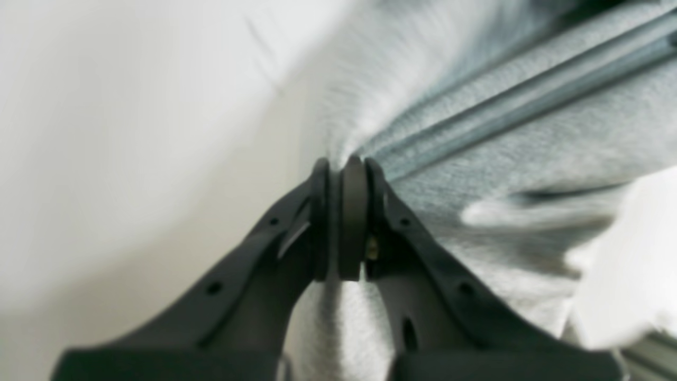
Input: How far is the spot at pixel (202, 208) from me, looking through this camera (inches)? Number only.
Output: 5.4
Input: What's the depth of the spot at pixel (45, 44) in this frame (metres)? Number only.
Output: 0.126
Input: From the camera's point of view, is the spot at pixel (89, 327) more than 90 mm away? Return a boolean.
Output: true
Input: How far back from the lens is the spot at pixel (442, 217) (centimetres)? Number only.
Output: 14.3
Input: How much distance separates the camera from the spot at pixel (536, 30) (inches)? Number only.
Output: 5.3
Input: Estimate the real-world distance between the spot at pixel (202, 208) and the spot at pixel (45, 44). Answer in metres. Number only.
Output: 0.100
